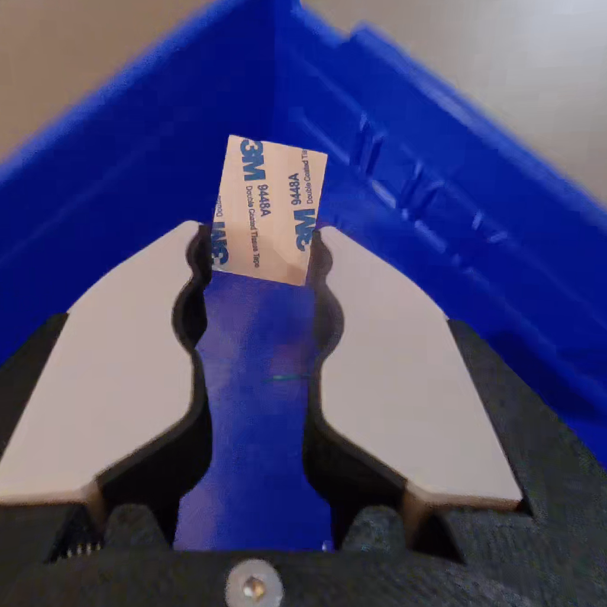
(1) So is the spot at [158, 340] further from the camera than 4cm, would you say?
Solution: yes
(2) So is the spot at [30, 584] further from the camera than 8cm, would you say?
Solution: no
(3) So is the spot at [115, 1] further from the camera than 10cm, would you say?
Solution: yes
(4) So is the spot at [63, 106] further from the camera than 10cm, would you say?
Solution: yes
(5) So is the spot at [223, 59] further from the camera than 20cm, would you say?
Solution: no
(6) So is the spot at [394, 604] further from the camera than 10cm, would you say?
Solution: no
